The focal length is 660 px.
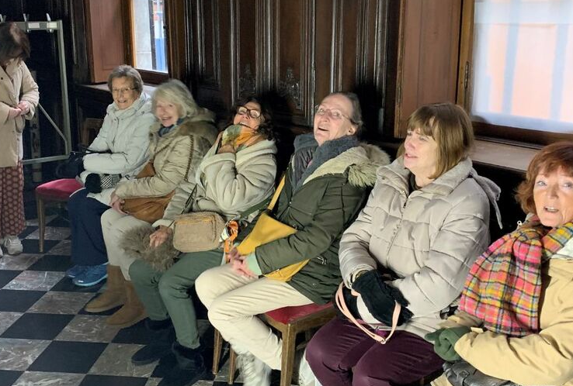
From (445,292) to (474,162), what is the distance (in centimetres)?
60

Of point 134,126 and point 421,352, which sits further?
point 134,126

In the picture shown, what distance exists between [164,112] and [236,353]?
4.29 ft

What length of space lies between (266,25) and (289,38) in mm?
175

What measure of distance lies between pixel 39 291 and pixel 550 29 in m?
2.86

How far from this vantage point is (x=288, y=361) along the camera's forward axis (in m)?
2.43

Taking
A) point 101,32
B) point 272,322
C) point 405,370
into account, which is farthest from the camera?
point 101,32

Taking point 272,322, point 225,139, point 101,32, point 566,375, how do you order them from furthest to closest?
point 101,32, point 225,139, point 272,322, point 566,375

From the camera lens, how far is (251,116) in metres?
2.94

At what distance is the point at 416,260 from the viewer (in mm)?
2136

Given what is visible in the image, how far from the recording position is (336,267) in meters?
2.49

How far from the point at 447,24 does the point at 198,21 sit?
160 cm

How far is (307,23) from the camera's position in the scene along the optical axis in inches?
117

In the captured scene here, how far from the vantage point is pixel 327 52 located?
2925 millimetres

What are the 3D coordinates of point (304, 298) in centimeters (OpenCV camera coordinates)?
(7, 39, 250)

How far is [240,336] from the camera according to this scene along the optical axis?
251 cm

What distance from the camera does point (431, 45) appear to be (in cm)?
268

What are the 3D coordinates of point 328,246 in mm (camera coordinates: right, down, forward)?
(154, 196, 2454)

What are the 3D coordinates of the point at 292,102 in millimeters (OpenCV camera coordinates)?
(28, -435, 3177)

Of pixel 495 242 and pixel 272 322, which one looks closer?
pixel 495 242

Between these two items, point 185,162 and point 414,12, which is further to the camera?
point 185,162

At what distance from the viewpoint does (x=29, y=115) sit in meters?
4.14

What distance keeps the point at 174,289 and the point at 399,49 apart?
1.35 meters
